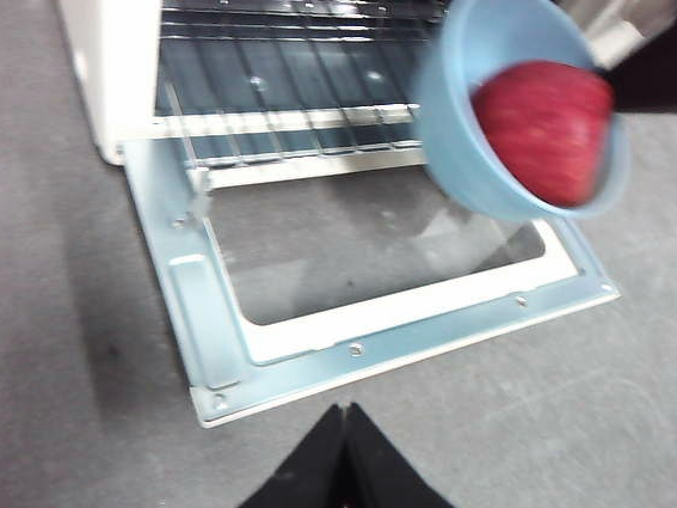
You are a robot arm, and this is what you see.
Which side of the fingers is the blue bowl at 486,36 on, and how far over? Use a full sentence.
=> The off-center distance of the blue bowl at 486,36 from the gripper centerline is 7.7cm to the right.
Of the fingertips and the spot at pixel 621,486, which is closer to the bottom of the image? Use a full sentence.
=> The spot at pixel 621,486 is closer to the bottom edge than the fingertips.
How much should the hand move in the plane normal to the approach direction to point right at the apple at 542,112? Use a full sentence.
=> Aligning the claw with the apple at 542,112 in the gripper's own frame takes 9.5cm to the right and 5.8cm up.
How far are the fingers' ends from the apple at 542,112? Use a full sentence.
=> Measured at the fingertips, my distance to the apple at 542,112 is 20.6cm.
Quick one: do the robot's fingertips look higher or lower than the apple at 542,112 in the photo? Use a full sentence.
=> The robot's fingertips are lower in the photo.
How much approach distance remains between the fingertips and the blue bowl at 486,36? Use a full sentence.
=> In the pointing direction, the distance still to close between the jaws and the blue bowl at 486,36 is 22.5cm.
